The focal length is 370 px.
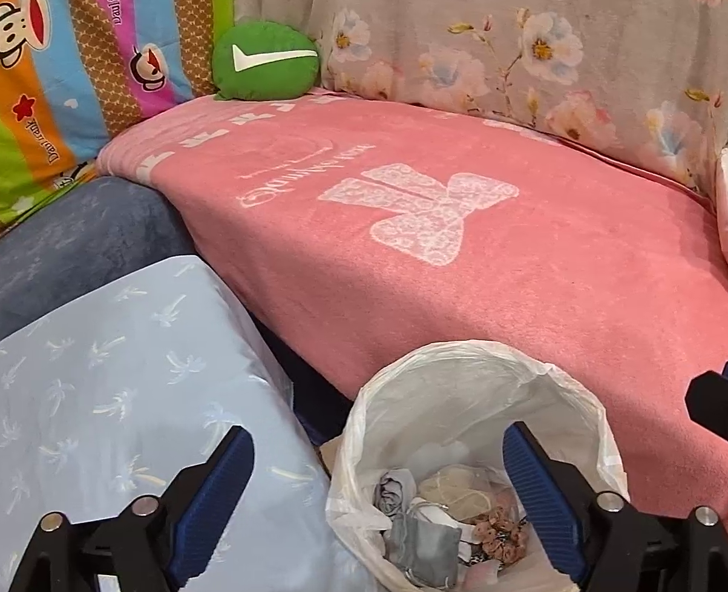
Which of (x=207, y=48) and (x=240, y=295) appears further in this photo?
(x=207, y=48)

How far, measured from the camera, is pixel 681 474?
24.3 centimetres

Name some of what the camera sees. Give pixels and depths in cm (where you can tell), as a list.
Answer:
- striped monkey-print pillow [8,101]
- floral quilt [521,23]: 63.0 cm
- green round pillow [265,60]: 97.9 cm
- clear plastic bag [482,368]
- pink blanket [491,247]: 42.8 cm
- crumpled grey face mask [425,543]: 33.9 cm

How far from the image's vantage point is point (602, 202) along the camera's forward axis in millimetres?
535

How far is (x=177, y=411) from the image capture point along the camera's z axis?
0.303m

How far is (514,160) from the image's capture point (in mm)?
644

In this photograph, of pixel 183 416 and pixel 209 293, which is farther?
pixel 209 293

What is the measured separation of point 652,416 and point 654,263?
265 mm

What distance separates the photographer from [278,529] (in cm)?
22.8

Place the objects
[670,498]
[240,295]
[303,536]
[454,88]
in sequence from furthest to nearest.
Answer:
[454,88] > [240,295] > [670,498] > [303,536]

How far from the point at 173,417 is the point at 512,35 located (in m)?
0.966

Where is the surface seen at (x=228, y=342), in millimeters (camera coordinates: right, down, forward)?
(-142, 47, 370)

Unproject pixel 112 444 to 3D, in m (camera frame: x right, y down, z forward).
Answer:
(-0.239, 0.132, 0.270)

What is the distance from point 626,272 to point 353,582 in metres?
0.466

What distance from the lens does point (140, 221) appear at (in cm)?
66.0

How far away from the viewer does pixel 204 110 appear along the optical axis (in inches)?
37.03

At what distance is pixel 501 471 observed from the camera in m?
0.414

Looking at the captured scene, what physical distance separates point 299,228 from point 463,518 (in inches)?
15.92
